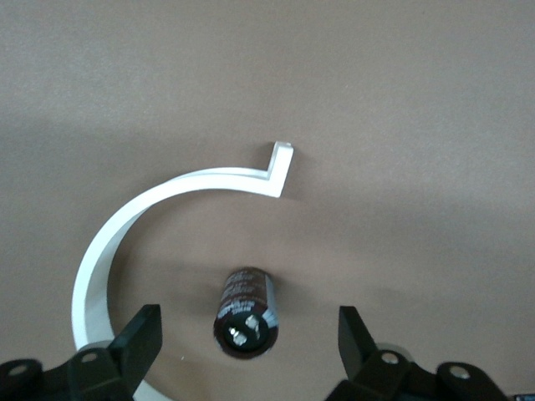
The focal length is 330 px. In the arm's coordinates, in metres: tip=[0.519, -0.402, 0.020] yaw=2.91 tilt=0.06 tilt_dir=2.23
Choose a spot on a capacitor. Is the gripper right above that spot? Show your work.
Capacitor: pixel (246, 325)
Spot straight below the gripper: (249, 326)
Offset right in the image ≈ -0.001 m
Offset up in the image ≈ 0.012 m
Image right, in the arm's axes = (cos(yaw), sin(yaw)) = (cos(2.91), sin(2.91)) = (-0.973, 0.230)
Image up, in the arm's axes = (-sin(yaw), cos(yaw)) = (-0.230, -0.973)
Move = offset right × image right + offset up × image up = -0.001 × (-0.973, 0.230) + 0.012 × (-0.230, -0.973) = (-0.002, -0.012) m
Target = tip + move = (0.519, -0.402) + (-0.002, -0.012) = (0.517, -0.414) m
Distance to move = √((-0.002)² + (-0.012)²) = 0.012 m
Lined up (within 0.02 m)? 0.012 < 0.02, so yes
